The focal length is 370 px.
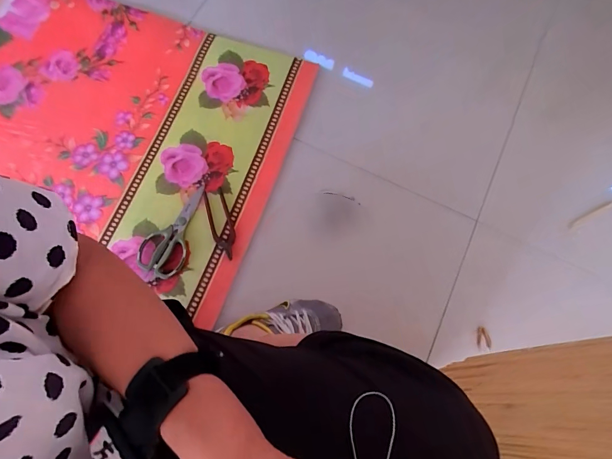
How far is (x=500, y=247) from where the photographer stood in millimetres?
873

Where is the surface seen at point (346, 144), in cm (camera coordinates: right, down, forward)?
(16.9, -37.6, 164.8)

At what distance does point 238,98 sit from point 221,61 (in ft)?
0.402

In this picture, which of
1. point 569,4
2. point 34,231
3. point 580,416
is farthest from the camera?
point 569,4

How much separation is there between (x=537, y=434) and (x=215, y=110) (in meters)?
0.826

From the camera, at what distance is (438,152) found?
5.247 feet

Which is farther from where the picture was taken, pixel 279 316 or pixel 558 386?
pixel 279 316

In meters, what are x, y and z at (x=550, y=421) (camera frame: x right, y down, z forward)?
(0.246, 0.196, 0.403)

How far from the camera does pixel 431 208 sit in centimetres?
85.3

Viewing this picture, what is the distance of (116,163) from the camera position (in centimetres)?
77.7

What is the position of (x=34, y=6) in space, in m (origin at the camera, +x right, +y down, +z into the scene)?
(-0.654, -0.536, 0.820)

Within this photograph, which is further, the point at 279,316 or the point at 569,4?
the point at 569,4

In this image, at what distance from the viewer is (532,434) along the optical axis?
0.391 meters

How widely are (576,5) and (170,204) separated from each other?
1.317 m

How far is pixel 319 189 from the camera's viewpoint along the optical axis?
81.7 cm

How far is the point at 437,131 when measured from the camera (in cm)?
161.3

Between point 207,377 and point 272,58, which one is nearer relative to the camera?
point 207,377

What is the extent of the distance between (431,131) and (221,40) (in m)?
1.031

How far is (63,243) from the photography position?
0.259 meters

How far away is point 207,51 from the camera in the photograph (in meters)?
0.956

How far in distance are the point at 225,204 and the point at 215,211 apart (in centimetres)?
2.9

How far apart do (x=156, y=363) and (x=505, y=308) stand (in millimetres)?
857

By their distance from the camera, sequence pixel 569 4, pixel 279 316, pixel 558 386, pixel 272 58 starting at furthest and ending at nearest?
pixel 569 4
pixel 272 58
pixel 279 316
pixel 558 386
